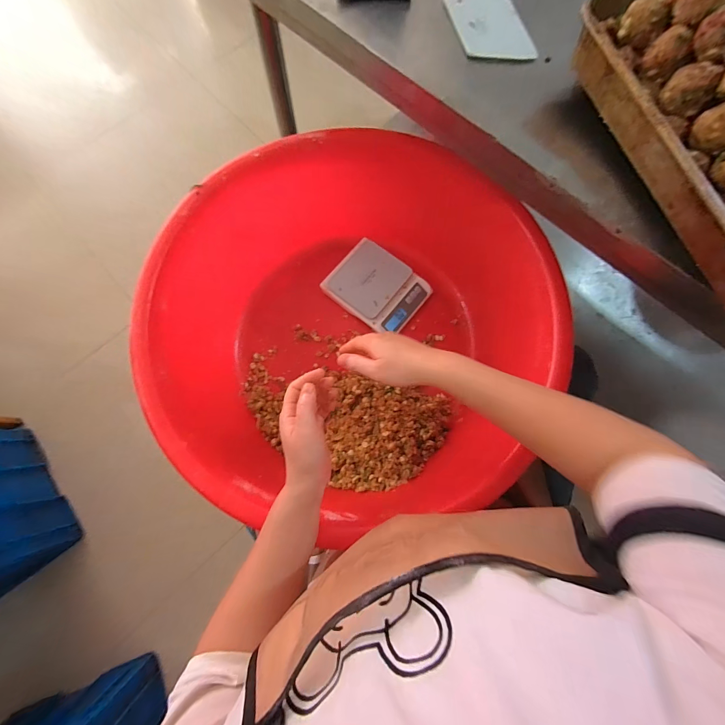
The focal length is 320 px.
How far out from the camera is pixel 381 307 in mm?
626

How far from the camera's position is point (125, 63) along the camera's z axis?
55.76 inches

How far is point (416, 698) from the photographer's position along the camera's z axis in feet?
0.551

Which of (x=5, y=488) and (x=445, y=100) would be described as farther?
(x=5, y=488)

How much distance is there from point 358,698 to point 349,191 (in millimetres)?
682

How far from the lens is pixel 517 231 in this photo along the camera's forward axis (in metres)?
0.513

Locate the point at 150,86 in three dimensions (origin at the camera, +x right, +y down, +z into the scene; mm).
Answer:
(-921, -1199, 1381)

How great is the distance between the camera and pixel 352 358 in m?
0.408

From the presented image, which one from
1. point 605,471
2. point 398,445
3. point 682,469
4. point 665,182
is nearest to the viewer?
point 682,469

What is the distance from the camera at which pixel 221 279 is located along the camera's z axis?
58.0cm

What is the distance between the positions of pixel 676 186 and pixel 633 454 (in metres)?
0.263

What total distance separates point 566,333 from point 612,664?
15.68 inches

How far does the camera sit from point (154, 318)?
46.6 cm

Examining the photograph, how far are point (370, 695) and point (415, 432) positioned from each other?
1.267ft

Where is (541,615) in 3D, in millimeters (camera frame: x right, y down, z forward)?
(101, 143, 179)

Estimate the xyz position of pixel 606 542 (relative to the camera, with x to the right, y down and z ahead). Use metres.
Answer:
(0.188, 0.138, 0.245)

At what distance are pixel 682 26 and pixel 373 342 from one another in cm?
42.4

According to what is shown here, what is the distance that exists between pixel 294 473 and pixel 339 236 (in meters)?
0.506

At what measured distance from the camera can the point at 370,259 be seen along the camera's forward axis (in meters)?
0.648

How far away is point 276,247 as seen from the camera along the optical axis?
2.099 ft

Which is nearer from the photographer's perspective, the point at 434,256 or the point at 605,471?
the point at 605,471

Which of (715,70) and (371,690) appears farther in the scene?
(715,70)

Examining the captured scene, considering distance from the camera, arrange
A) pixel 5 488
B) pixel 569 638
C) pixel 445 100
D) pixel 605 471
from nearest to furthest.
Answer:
pixel 569 638 → pixel 605 471 → pixel 445 100 → pixel 5 488
